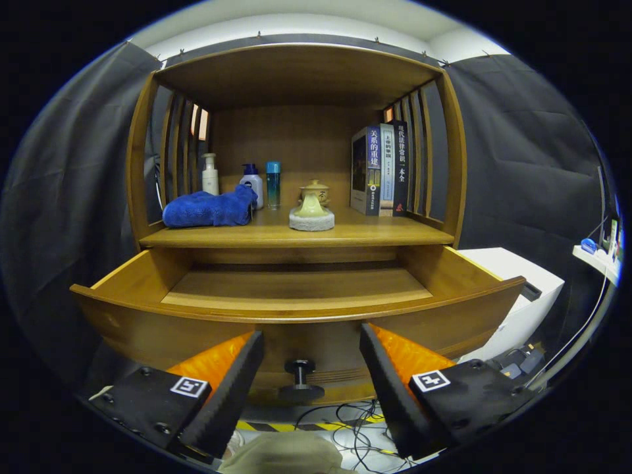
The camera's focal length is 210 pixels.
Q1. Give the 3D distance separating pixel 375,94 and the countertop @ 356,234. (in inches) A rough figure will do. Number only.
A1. 17

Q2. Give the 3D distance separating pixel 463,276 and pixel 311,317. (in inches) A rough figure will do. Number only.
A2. 10

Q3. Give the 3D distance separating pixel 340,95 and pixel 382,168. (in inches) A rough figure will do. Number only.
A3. 11

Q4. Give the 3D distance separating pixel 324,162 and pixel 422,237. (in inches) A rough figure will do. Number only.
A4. 16

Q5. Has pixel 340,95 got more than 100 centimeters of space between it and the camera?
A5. No

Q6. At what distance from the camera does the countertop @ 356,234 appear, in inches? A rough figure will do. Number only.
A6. 12

